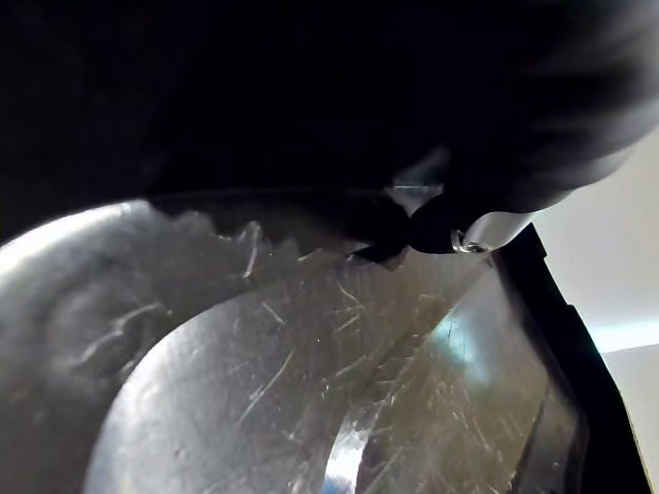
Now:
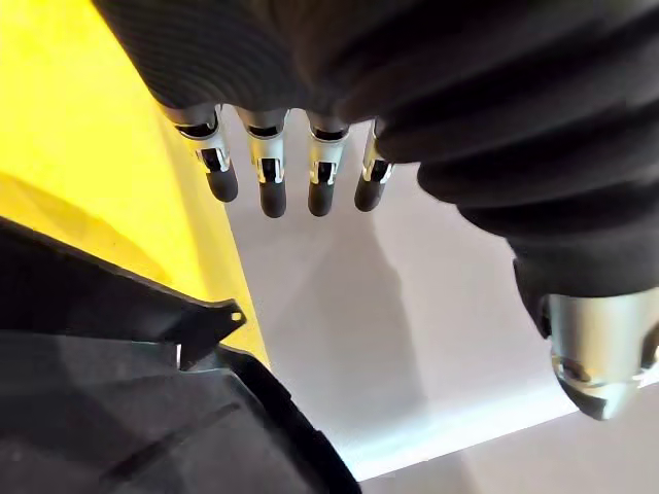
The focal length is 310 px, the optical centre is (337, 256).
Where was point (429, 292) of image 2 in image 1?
hidden
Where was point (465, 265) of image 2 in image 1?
hidden
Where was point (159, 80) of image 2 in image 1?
on the gripper
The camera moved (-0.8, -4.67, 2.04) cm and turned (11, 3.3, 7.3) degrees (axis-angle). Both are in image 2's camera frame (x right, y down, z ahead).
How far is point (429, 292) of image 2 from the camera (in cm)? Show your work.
In image 1: hidden, so can't triangulate
Depth ≈ 70.0 cm
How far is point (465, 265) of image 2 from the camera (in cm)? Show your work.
In image 1: hidden, so can't triangulate
Depth ≈ 71.3 cm
